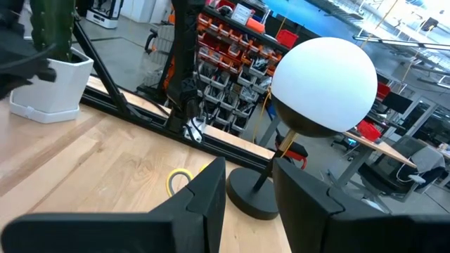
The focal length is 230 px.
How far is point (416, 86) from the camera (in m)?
4.641
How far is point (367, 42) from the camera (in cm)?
457.6
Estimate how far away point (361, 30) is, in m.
4.429
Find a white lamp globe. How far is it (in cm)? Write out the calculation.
Location: (324, 81)
Edge pixels: (324, 37), (324, 135)
Apparent size = 135 - 37 = 98 px
Real size ≈ 18.3 cm
Distance = focal length · real size / apparent size = 230 · 18.3 / 98 = 42.9 cm
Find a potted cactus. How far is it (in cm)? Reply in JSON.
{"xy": [44, 102], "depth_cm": 45.6}
